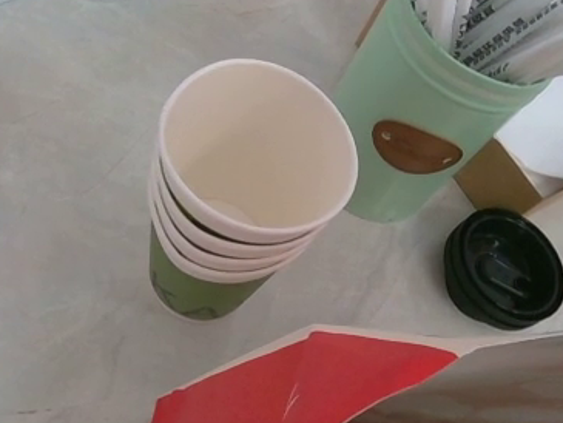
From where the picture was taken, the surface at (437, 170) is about 40 centimetres away.
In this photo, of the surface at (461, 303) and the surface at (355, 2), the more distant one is the surface at (355, 2).
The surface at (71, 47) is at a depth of 45 centimetres.
